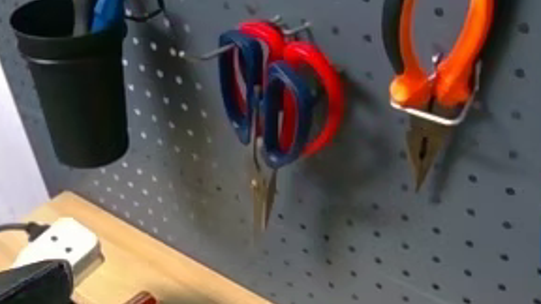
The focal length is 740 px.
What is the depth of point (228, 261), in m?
0.697
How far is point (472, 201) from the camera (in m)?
0.435
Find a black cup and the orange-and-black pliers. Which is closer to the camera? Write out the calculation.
Black cup: pixel (74, 68), depth ~ 51.8 cm
Orange-and-black pliers: pixel (438, 96), depth ~ 38.3 cm
Depths: 38.3 < 51.8
Answer: orange-and-black pliers
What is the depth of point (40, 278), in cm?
9.3
